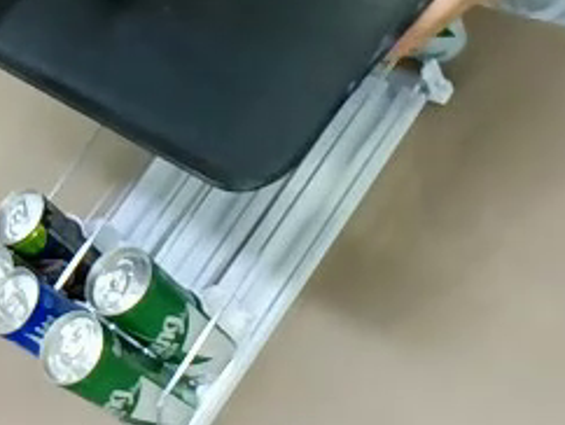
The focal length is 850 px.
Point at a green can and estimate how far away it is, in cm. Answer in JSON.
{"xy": [134, 290], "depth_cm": 54.2}
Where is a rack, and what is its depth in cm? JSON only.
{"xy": [241, 248], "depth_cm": 69.9}
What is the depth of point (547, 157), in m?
0.649
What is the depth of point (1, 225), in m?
0.641
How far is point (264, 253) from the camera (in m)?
0.690
